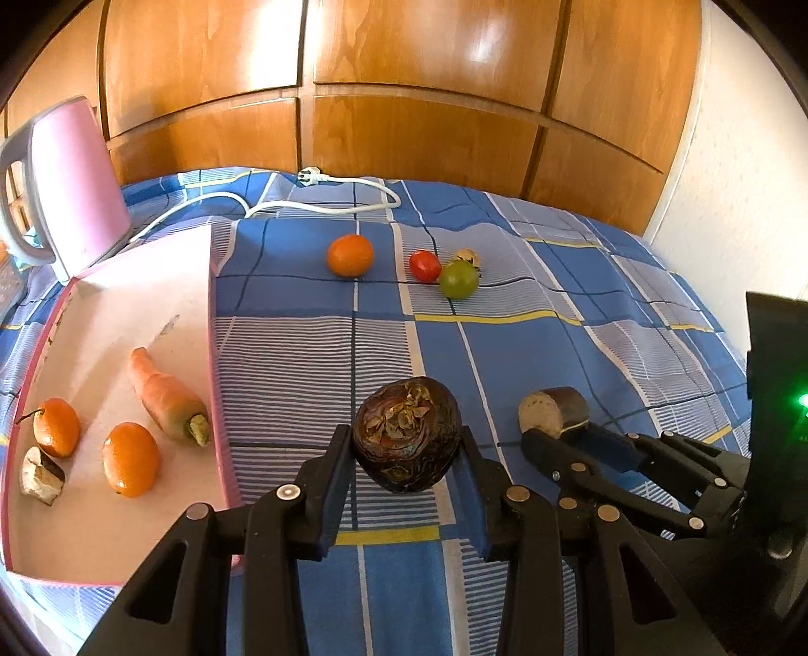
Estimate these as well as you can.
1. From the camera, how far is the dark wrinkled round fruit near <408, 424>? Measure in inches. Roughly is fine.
4 inches
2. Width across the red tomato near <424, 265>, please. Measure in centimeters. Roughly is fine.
3 centimeters
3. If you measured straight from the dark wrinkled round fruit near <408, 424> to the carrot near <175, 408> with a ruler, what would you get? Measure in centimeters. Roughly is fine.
11 centimeters
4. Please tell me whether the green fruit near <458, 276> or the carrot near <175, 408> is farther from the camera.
The green fruit
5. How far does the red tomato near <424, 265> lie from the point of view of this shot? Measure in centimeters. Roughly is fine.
25 centimeters
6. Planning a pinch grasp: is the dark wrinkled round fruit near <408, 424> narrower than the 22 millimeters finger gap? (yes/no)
No
